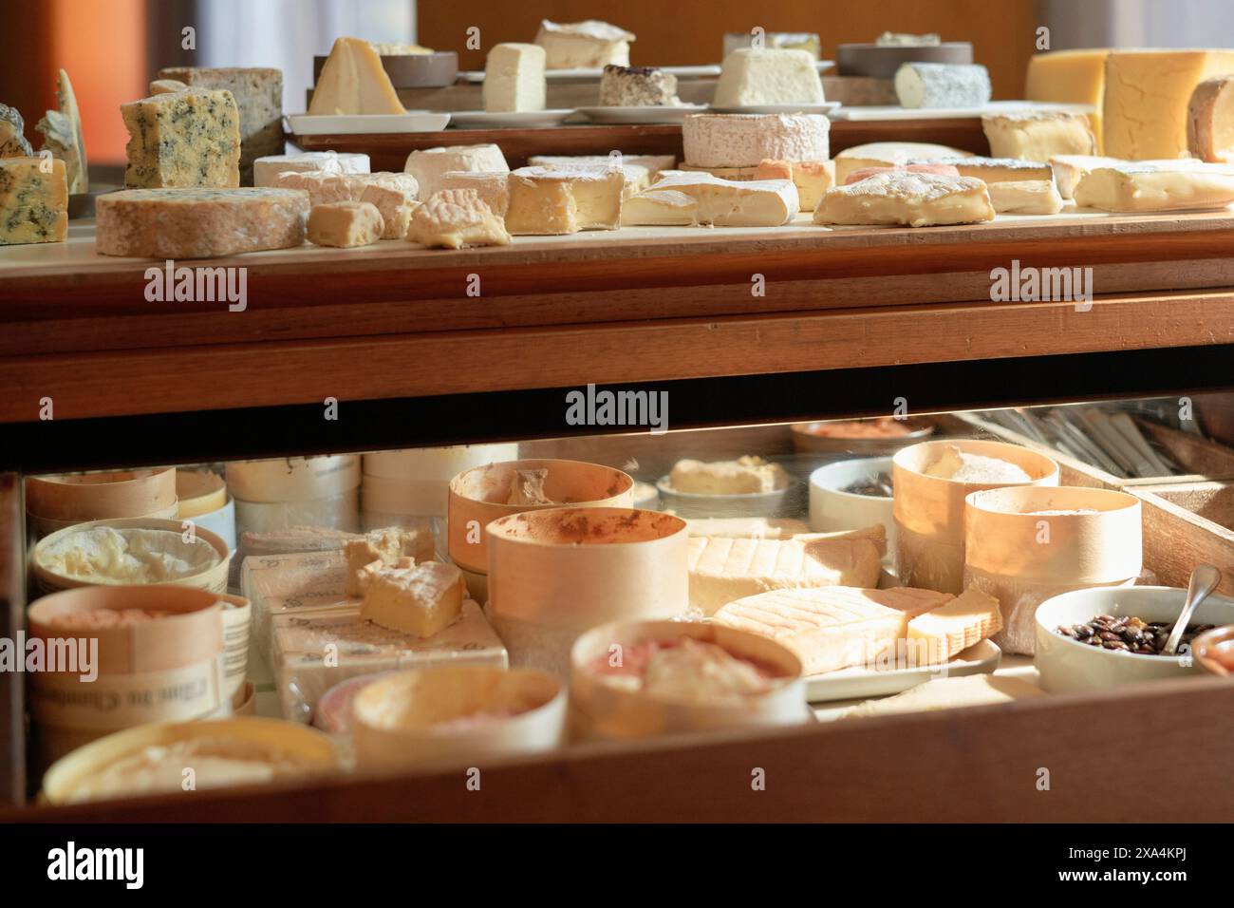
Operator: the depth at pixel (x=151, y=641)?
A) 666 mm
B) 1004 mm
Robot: B) 1004 mm
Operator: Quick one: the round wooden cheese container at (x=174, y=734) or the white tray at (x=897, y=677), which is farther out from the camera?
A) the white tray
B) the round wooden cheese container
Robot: A) the white tray
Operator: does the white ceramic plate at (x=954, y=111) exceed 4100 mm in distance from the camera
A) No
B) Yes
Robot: A) No
